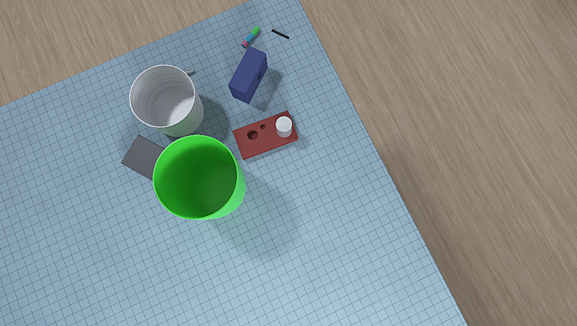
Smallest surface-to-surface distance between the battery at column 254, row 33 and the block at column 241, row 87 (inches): 1.0
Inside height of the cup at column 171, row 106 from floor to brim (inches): 3.3
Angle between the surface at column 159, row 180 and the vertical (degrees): 0
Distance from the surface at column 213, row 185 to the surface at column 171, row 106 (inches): 6.2
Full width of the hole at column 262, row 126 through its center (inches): 0.4
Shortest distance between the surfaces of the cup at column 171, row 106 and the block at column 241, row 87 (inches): 2.0
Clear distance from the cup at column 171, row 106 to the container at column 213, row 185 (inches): 1.8
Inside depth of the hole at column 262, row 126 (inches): 0.2
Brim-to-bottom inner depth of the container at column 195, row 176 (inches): 5.9
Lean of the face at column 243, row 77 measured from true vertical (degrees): 90
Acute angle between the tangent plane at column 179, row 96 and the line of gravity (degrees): 90
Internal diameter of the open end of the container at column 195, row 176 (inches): 4.2
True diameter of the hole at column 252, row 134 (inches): 0.7
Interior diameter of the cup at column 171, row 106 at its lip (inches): 3.8
